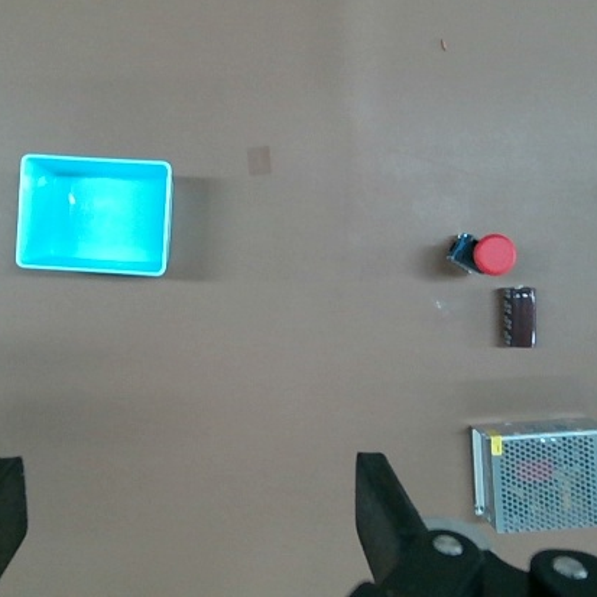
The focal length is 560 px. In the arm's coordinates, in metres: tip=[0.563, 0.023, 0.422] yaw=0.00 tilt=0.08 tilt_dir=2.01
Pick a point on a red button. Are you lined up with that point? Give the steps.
Red button: pixel (495, 250)
Where the gripper would land: (233, 307)
Offset right in the picture ≈ 0.244 m
Offset up in the picture ≈ 0.055 m
Picture right, in the arm's axes = (cos(yaw), sin(yaw)) = (cos(0.00), sin(0.00)) = (1.000, 0.000)
Picture up, in the arm's axes = (-sin(yaw), cos(yaw)) = (0.000, 1.000)
Move = offset right * picture right + offset up * picture up = 0.244 * (1.000, 0.000) + 0.055 * (0.000, 1.000) = (0.244, 0.055) m
New position = tip + move = (0.563, 0.023) + (0.244, 0.055) = (0.807, 0.078) m
Length of the move = sqrt(0.244^2 + 0.055^2) = 0.250 m
Lined up (within 0.02 m)? 0.250 >= 0.02, so no
